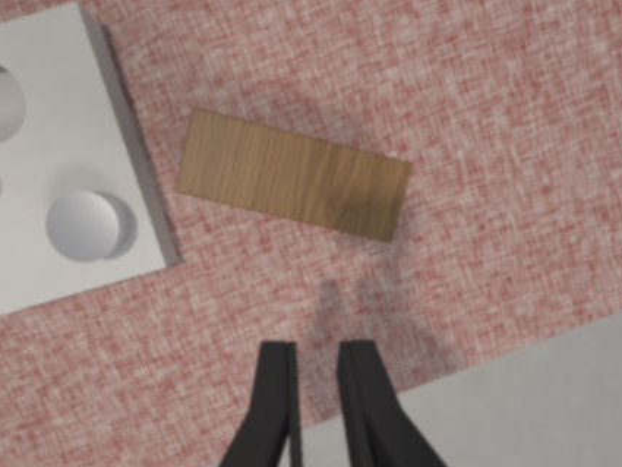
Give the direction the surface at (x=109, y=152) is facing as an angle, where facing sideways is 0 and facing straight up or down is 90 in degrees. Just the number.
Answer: 90
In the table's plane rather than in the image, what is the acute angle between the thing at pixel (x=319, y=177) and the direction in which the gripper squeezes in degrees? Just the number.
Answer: 14
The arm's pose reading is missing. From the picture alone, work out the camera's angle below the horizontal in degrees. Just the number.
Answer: 81
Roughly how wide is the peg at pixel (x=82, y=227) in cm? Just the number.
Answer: 3
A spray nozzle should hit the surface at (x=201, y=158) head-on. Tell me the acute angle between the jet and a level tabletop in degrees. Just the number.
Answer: 90
